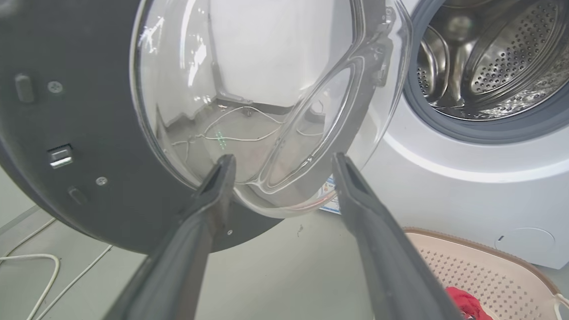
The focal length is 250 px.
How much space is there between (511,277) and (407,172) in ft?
0.89

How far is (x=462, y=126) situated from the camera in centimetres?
47.2

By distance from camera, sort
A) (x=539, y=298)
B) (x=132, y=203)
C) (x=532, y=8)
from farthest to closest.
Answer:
(x=532, y=8)
(x=539, y=298)
(x=132, y=203)

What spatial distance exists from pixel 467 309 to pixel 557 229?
0.911ft

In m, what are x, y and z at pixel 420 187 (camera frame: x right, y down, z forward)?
(0.310, 0.063, 0.560)

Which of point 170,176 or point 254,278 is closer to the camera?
point 170,176

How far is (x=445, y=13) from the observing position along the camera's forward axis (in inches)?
25.86

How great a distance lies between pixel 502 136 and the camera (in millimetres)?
453

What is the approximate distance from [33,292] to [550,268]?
4.109 ft

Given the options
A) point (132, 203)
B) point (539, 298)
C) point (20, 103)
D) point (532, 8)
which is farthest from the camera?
point (532, 8)

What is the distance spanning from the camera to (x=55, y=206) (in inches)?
6.98

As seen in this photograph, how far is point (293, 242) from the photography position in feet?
2.22

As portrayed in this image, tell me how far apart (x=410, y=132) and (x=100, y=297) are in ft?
2.56

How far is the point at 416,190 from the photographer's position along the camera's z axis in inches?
22.39

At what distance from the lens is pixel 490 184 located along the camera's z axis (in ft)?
1.62

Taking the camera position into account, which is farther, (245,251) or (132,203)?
(245,251)

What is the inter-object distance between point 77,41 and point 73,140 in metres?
0.07

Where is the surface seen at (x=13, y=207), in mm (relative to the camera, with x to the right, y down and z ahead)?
(-780, 138, 690)

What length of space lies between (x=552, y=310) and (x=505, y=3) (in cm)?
72.3

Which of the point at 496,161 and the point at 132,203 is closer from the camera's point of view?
the point at 132,203

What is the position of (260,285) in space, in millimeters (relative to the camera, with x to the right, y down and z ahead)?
(-56, 290, 587)

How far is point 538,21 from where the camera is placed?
595 millimetres

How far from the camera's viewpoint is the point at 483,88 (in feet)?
2.42
